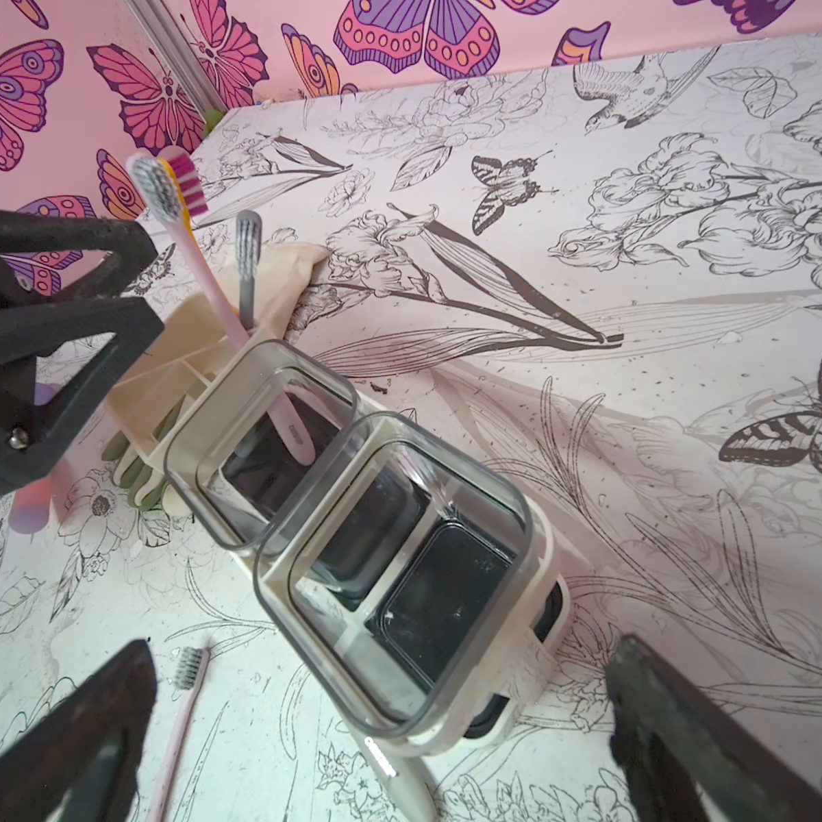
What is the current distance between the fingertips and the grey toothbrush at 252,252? 6.0 inches.
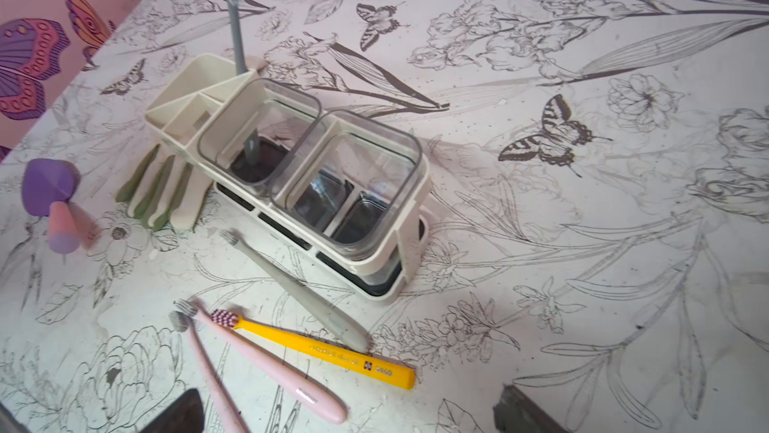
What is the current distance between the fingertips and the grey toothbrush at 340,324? 6.0 inches.
